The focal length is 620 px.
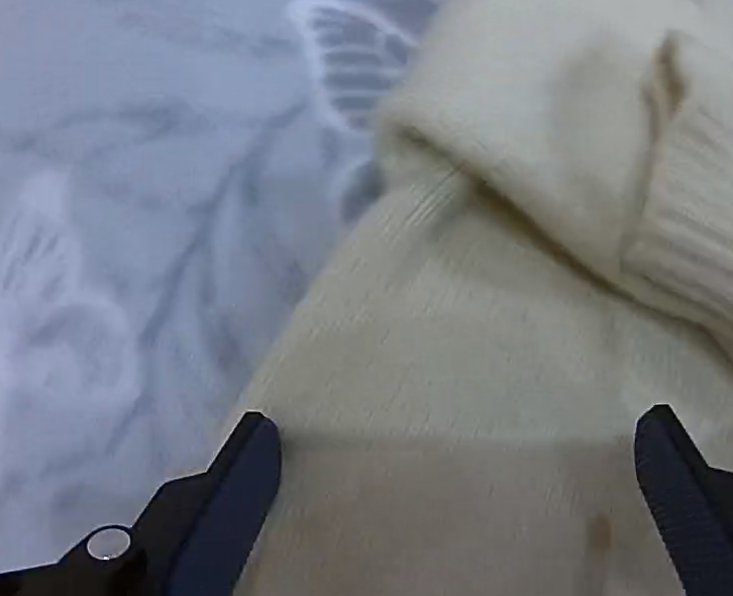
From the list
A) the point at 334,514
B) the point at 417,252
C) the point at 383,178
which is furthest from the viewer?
the point at 383,178

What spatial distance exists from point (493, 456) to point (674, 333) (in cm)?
6.4

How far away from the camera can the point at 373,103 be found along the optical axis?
0.17m

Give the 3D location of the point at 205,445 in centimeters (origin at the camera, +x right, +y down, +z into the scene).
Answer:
(-3.5, 3.2, 12.8)

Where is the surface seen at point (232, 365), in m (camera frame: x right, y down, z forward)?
(-0.030, 0.015, 0.136)

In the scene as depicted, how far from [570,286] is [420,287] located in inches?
1.59

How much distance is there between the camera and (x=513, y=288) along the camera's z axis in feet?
0.47

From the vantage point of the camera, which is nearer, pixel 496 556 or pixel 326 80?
pixel 496 556

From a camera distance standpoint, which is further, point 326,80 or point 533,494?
point 326,80

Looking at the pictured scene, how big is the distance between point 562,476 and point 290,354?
66 millimetres

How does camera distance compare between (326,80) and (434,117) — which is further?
(326,80)

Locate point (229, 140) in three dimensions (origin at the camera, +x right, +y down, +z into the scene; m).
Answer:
(-0.036, -0.040, 0.156)

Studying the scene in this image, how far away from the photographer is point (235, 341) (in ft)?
0.45

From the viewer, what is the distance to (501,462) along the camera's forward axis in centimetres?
12.9

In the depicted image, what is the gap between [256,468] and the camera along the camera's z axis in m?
0.10

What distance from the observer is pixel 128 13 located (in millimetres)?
162

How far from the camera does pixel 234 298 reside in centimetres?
14.2

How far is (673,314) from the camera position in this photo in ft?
0.49

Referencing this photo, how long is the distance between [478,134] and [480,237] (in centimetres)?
2.5

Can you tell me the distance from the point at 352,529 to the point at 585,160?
0.10 metres

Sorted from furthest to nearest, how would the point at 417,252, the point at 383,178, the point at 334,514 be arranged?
1. the point at 383,178
2. the point at 417,252
3. the point at 334,514

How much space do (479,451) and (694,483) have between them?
54 mm

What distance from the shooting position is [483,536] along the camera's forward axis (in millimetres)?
124
